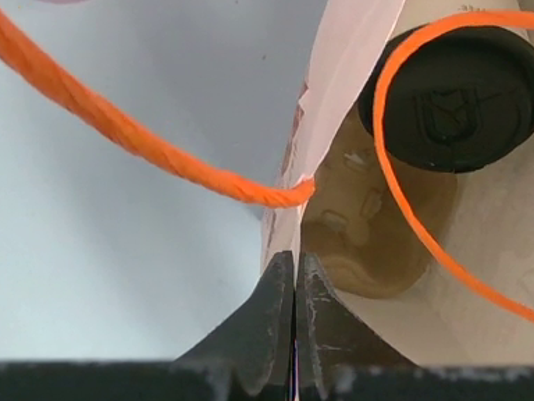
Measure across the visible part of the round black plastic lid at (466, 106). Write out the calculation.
True span ≈ 6.8 cm
Endpoints: (466, 28), (466, 171)
Apparent span = 171 − 28 = 143 px
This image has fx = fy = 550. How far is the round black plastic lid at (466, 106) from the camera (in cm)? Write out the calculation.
Distance from the camera = focal length × true span ÷ apparent span = 550 × 6.8 ÷ 143 = 26.2 cm
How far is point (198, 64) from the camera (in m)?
0.37
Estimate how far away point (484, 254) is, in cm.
29.0
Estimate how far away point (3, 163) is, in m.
0.37
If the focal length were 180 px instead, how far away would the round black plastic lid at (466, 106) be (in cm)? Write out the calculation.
Distance from the camera = focal length × true span ÷ apparent span = 180 × 6.8 ÷ 143 = 8.6 cm
